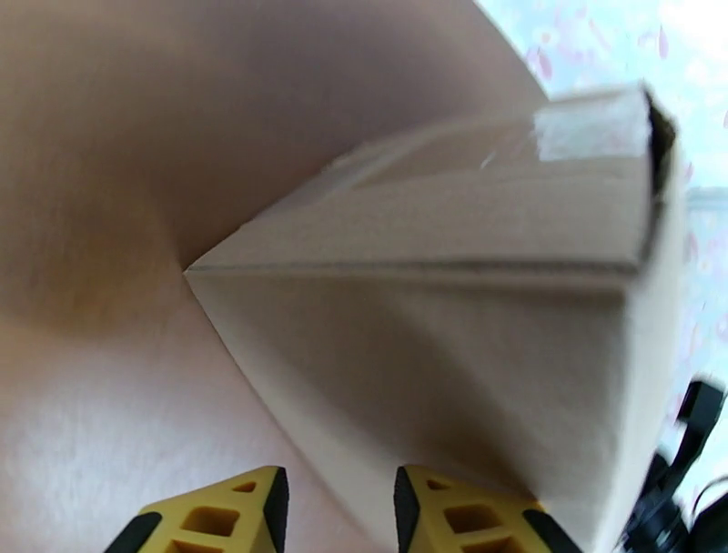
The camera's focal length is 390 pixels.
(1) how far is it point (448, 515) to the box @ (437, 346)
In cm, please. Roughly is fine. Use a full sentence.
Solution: A string stretched from point (448, 515) to the box @ (437, 346) would measure 4 cm.
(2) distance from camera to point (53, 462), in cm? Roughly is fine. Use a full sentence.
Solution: From where the picture was taken, point (53, 462) is about 12 cm away.
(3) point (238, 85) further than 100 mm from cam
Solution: Yes
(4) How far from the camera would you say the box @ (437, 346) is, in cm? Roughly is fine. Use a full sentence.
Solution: Seen from the camera, the box @ (437, 346) lies at a depth of 6 cm.
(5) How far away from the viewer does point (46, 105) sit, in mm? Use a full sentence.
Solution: Point (46, 105) has a depth from the camera of 112 mm.
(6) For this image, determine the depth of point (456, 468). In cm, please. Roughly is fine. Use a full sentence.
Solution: Point (456, 468) has a depth from the camera of 8 cm.
